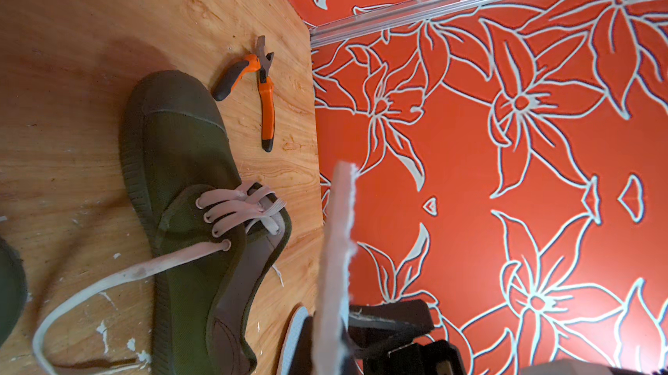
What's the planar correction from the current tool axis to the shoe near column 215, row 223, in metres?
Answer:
Left by 0.079 m; down by 0.025 m
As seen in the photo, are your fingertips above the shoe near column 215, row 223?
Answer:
No
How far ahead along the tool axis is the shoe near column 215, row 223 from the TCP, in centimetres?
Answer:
9.6 cm
